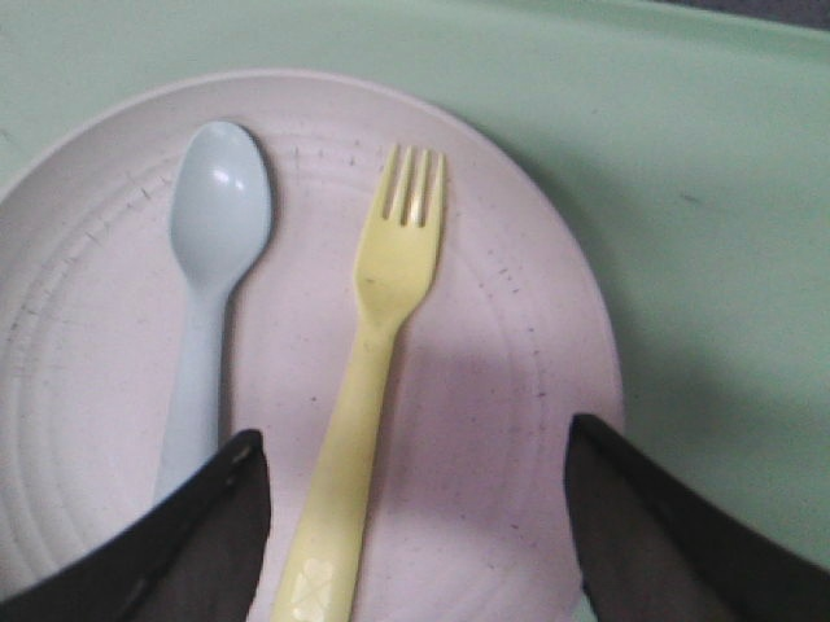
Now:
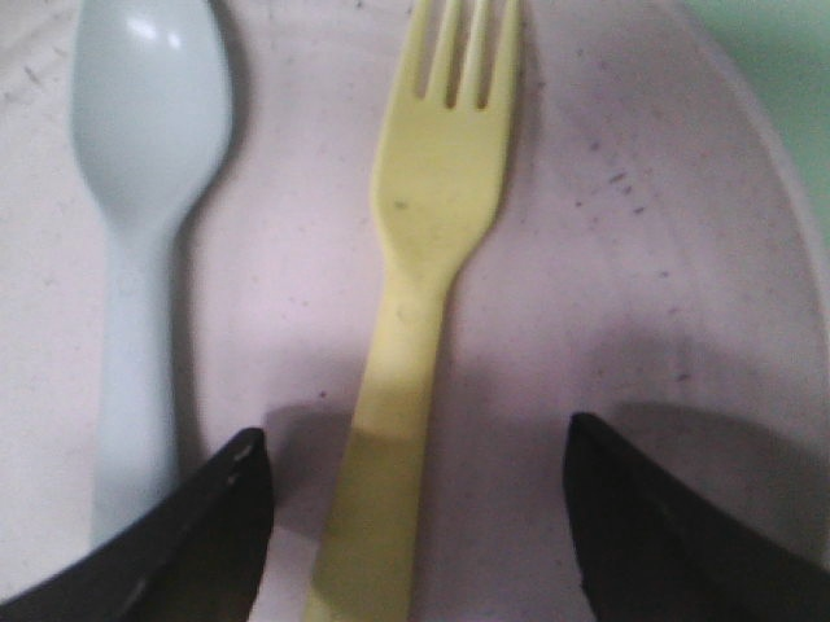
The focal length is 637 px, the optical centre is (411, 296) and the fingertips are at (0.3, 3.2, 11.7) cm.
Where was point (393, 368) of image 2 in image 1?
[360, 381]
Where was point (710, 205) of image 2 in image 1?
[553, 289]
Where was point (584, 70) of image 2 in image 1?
[482, 208]
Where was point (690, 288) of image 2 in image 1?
[545, 338]
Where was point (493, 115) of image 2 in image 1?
[429, 231]
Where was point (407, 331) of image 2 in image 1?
[370, 358]
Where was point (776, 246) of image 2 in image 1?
[585, 314]
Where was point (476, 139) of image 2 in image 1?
[418, 244]
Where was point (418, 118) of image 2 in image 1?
[384, 230]
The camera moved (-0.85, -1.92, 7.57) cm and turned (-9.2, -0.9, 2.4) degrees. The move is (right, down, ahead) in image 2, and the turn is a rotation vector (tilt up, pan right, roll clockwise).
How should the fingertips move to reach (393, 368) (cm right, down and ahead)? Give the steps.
Same point in image 1: (360, 381)
Lens distortion: small
Without the rotation = (360, 381) rotated by (9.2, 0.9, -2.4) degrees = (372, 280)
Parallax in y = 280 - 368 = -88 px
Pixels from centre = 280 - 296 = -16 px
Depth = (focal length · move down - pixels from centre · move ahead) / parallax = (637 · (-1.92) - (-16) · 7.57) / (-88) = (-1223.04 - (-121.12)) / (-88) = -1101.92 / (-88) = 12.5 cm
Right of the camera = (x - centre x) · depth / focal length = (393 - 411) · 12.5 / 637 = -0.4 cm
Down from the camera = (y - centre y) · depth / focal length = (368 - 296) · 12.5 / 637 = 1.4 cm
Offset = (right, down, depth) - fingertips = (-0.4, 1.4, 12.5) - (0.3, 3.2, 11.7) = (-0.7, -1.8, 0.8) cm
Between the fingers? maybe
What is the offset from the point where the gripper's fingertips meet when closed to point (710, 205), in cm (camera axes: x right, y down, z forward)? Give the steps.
Same point in image 1: (553, 289)
Lens distortion: small
Without the rotation = (553, 289) rotated by (9.2, 0.9, -2.4) degrees = (563, 179)
Parallax in x = 563 - 710 = -147 px
Pixels from centre = 563 - 411 = 152 px
Depth = (focal length · move right - pixels from centre · move ahead) / parallax = (637 · (-0.85) - 152 · 7.57) / (-147) = (-541.45 - 1150.64) / (-147) = -1692.09 / (-147) = 11.5 cm
Right of the camera = (x - centre x) · depth / focal length = (710 - 411) · 11.5 / 637 = 5.4 cm
Down from the camera = (y - centre y) · depth / focal length = (205 - 296) · 11.5 / 637 = -1.6 cm
Offset = (right, down, depth) - fingertips = (5.4, -1.6, 11.5) - (0.3, 3.2, 11.7) = (5.1, -4.8, -0.2) cm
Between the fingers? no
